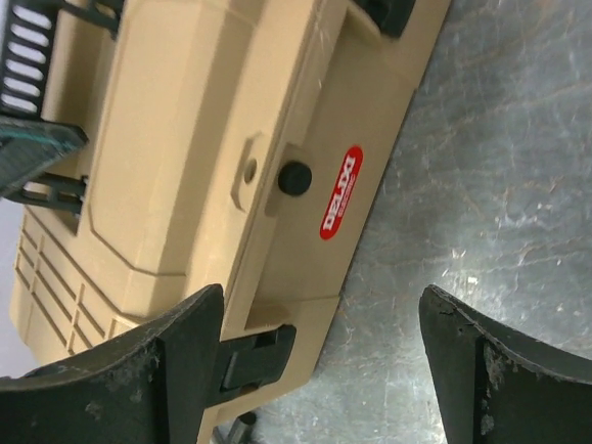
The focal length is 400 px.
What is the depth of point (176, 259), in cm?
22.7
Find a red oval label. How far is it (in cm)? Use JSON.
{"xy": [353, 159], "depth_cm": 31.4}
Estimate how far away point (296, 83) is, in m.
0.207
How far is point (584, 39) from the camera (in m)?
0.279
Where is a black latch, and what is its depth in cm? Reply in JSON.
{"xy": [251, 362], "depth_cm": 27.2}
